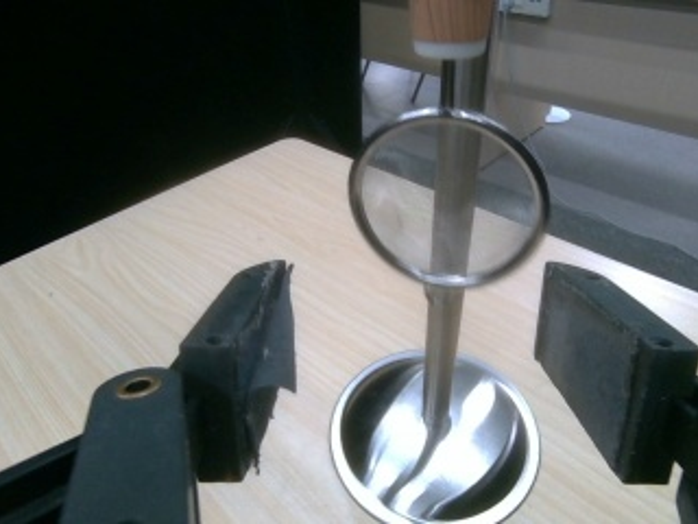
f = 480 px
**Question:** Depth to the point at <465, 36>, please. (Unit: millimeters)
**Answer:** I'd say 167 millimeters.

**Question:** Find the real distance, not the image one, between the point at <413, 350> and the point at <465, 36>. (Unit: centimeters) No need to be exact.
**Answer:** About 27 centimeters apart.

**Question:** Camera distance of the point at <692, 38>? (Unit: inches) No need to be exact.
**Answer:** I'd estimate 47 inches.

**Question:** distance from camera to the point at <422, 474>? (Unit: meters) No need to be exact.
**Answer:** 0.31 meters or so.

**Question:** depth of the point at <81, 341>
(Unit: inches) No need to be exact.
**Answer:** It's 17 inches away.

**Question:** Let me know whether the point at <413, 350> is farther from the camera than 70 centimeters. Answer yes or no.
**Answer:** no

